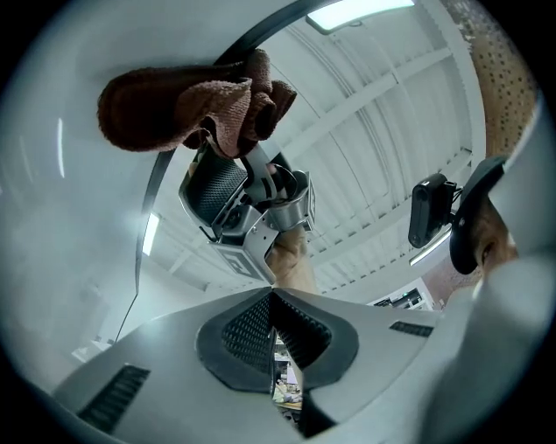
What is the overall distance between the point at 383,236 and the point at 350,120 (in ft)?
5.867

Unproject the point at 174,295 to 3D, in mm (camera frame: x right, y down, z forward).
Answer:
(-2085, 1515, 2055)

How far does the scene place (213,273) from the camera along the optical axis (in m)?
2.471

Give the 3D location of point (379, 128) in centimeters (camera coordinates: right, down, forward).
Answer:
(97.3, -88.5, 91.7)

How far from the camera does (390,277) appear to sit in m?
2.309

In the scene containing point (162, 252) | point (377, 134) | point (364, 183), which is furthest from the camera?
point (162, 252)

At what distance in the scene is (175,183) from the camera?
4.221 feet

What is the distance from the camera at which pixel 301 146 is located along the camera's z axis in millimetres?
1018

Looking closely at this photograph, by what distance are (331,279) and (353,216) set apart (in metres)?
1.627

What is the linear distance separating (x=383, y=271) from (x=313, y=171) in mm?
2816

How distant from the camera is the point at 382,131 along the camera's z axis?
928mm

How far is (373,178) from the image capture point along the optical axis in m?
1.240

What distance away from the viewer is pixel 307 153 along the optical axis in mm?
1120

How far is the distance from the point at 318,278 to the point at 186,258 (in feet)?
8.117

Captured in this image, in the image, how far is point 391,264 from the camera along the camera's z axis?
91.09 inches

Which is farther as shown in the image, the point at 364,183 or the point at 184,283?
the point at 184,283

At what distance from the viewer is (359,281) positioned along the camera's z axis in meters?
2.661

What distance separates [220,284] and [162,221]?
1.929 m

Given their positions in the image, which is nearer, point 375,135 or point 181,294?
point 375,135

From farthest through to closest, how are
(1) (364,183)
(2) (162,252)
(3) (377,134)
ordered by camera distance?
(2) (162,252), (1) (364,183), (3) (377,134)

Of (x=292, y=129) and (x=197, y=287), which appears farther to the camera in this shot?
(x=197, y=287)

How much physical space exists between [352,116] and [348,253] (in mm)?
1675

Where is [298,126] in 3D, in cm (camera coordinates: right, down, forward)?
(17.5, -81.9, 97.3)
